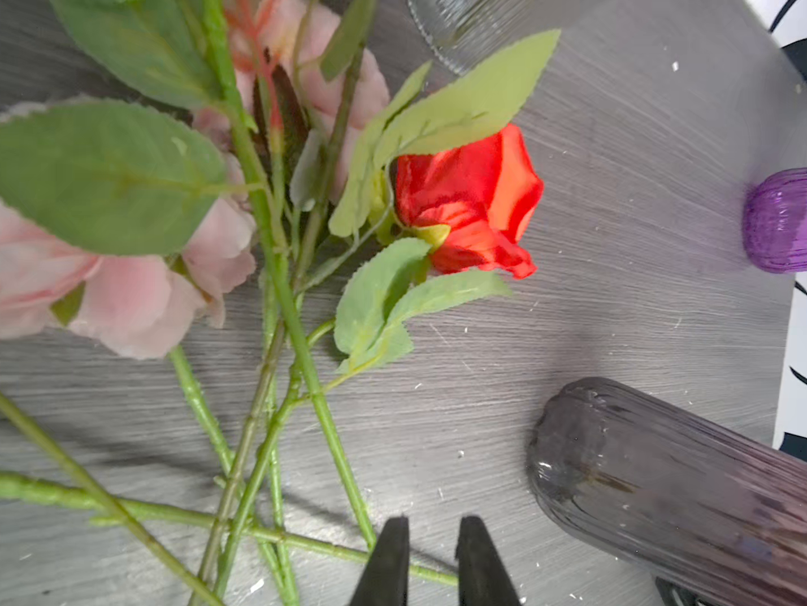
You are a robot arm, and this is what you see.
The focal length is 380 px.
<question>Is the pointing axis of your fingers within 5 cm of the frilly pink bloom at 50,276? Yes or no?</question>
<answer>No</answer>
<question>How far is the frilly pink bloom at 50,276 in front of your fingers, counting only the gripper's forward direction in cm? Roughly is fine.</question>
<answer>3 cm</answer>
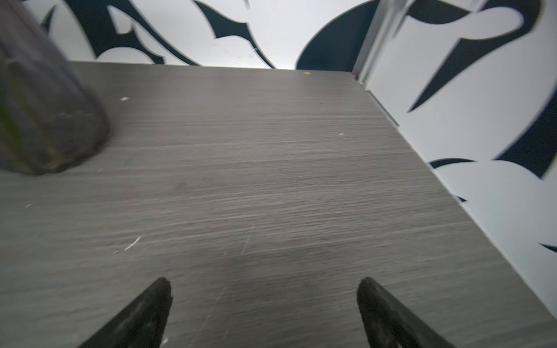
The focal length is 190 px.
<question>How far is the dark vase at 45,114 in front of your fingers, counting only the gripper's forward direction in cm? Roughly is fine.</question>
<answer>11 cm</answer>
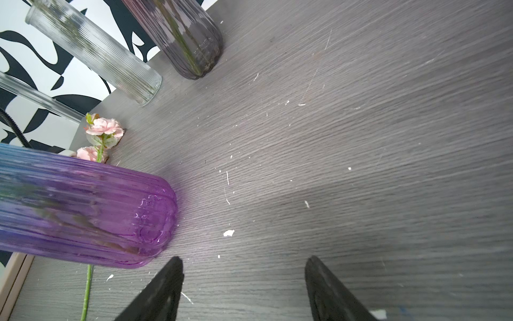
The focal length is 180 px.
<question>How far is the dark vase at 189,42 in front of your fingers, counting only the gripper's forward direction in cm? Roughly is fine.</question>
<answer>25 cm</answer>
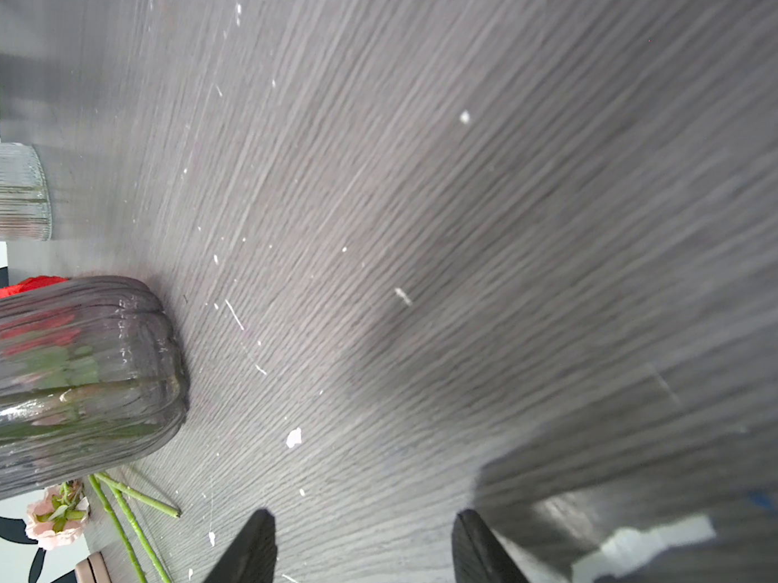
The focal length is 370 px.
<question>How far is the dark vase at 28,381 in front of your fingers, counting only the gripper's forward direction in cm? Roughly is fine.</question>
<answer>8 cm</answer>
